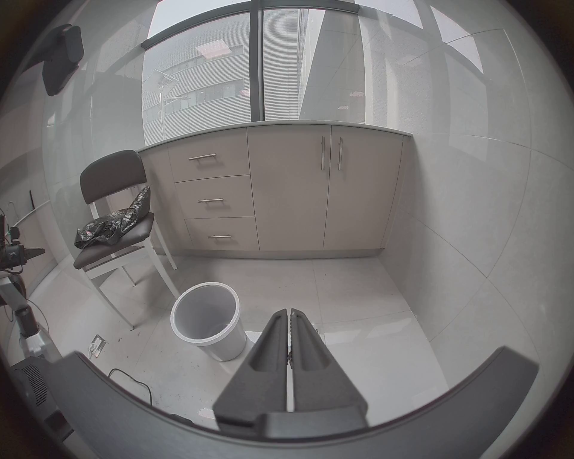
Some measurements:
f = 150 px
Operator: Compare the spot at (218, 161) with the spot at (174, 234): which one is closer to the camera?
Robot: The spot at (218, 161) is closer.
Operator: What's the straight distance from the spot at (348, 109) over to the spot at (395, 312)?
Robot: roughly 136.5 cm
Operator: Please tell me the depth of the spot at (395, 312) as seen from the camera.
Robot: The camera is 60.5 cm from the spot at (395, 312).
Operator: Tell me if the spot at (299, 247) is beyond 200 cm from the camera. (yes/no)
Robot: No.
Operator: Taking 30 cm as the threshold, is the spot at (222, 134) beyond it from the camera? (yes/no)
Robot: Yes.
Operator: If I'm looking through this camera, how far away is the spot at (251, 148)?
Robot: I'd estimate 64.4 cm.
